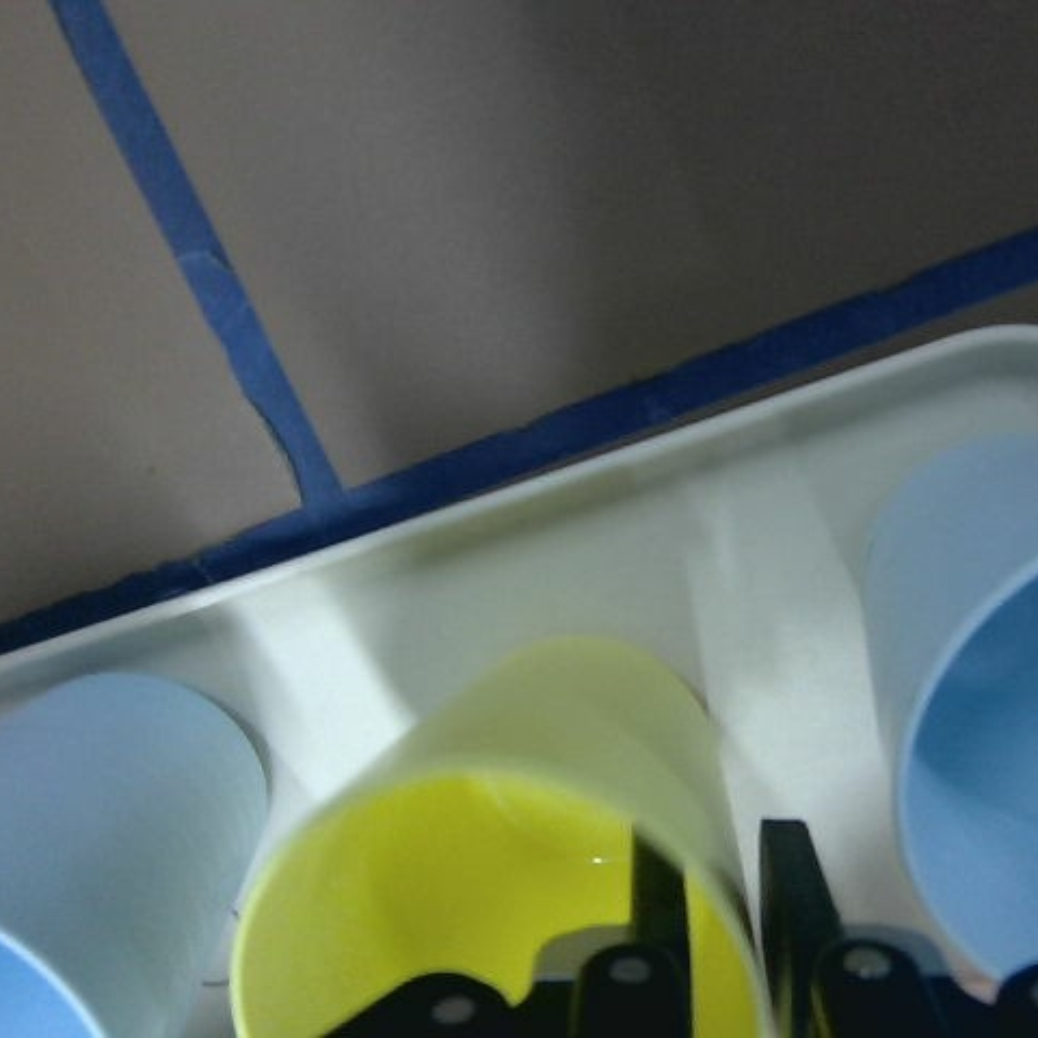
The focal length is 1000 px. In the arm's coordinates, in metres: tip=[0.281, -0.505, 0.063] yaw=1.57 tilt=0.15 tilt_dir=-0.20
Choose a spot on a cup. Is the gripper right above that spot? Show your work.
Cup: at (104, 809)
Going straight down, the gripper lands at: (714, 802)
Error right in the picture ≈ -0.105 m
Error up in the picture ≈ 0.008 m
Picture right, in the arm's axes = (cos(yaw), sin(yaw)) = (cos(1.57), sin(1.57)) = (0.001, 1.000)
Picture up, in the arm's axes = (-sin(yaw), cos(yaw)) = (-1.000, 0.001)
Move = error right * picture right + error up * picture up = -0.105 * (0.001, 1.000) + 0.008 * (-1.000, 0.001) = (-0.008, -0.105) m
Goal = tip + move = (0.281, -0.505) + (-0.008, -0.105) = (0.273, -0.610) m
Distance to move = sqrt((-0.008)^2 + (-0.105)^2) = 0.105 m
Lined up (within 0.02 m)? 0.105 >= 0.02, so no
